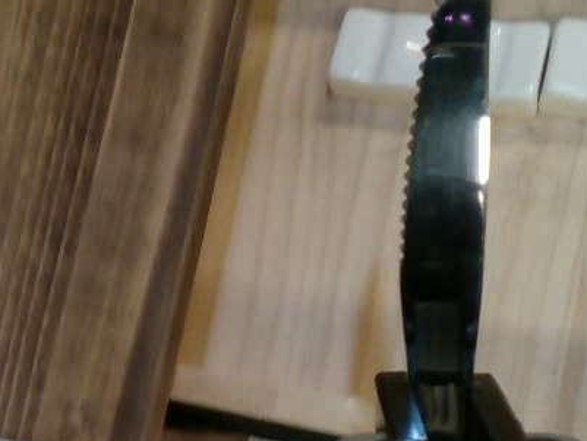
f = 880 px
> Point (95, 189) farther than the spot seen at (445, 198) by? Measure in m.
0.221 m.
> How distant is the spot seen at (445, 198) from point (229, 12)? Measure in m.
0.246 m.
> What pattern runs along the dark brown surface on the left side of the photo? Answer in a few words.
Streaky wood grain
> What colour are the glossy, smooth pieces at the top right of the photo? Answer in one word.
White
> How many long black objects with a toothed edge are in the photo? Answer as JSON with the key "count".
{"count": 1}
